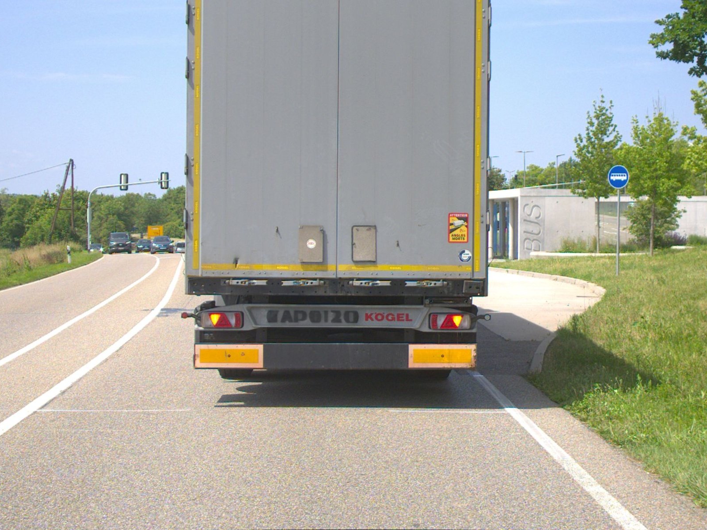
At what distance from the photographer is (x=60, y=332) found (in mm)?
22477

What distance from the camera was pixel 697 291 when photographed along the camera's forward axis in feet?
88.0

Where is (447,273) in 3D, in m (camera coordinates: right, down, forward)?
(0.77, 0.07, 12.30)

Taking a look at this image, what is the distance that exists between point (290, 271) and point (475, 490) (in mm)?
3845

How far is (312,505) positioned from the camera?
8.50 m

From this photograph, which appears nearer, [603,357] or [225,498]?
[225,498]

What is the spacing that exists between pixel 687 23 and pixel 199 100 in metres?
14.4

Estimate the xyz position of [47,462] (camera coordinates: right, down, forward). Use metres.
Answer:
(-1.97, 1.27, 9.79)

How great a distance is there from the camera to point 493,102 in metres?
12.2

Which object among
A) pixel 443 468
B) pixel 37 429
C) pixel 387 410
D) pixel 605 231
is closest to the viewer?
pixel 443 468

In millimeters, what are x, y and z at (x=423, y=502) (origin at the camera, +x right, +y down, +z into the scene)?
(390, 1319, 8466)

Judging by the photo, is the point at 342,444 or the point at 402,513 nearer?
the point at 402,513

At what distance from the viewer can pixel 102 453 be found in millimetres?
10159

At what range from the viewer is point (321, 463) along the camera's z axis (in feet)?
32.0

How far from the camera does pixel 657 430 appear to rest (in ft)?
36.8

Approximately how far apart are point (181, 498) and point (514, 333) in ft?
46.2

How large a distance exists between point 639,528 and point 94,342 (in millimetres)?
13464

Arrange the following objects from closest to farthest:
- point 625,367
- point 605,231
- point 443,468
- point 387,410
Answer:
point 443,468 < point 387,410 < point 625,367 < point 605,231

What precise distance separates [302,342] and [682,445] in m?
3.99

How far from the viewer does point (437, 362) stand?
12.4 meters

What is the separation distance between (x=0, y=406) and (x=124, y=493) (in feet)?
15.1

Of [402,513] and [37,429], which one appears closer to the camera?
[402,513]

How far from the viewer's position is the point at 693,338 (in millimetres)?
18539
